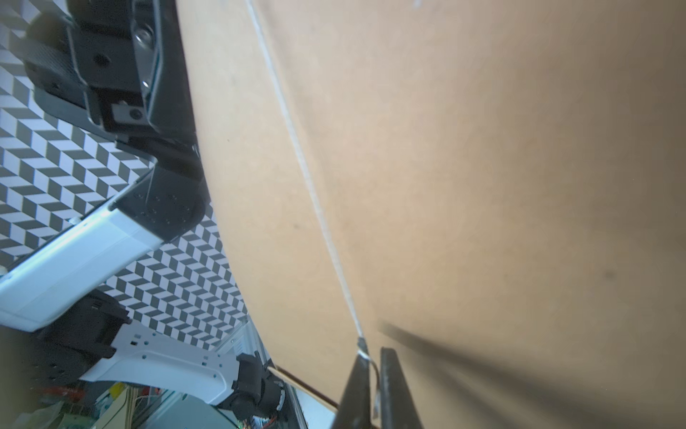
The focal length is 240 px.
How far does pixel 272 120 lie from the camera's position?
0.086 meters

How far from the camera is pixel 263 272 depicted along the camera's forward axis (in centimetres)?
14.6

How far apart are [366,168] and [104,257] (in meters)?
0.327

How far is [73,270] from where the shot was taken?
0.248 meters

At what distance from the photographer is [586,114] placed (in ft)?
0.128

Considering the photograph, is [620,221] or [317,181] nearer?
[620,221]

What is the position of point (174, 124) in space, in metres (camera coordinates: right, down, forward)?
(-0.100, -0.050, 0.133)

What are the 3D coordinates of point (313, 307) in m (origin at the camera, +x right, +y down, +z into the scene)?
(-0.021, 0.043, 0.128)

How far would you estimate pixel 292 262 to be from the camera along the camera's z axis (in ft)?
0.396

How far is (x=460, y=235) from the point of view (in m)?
0.061

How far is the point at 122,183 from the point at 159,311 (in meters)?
0.318

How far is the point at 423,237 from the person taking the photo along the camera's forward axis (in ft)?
0.223

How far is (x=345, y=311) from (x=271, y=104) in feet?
0.279

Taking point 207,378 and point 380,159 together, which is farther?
point 207,378

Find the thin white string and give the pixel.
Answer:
(308,174)

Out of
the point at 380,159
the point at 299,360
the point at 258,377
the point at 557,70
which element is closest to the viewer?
the point at 557,70

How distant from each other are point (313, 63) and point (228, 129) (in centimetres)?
6.3

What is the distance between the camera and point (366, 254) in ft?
0.283
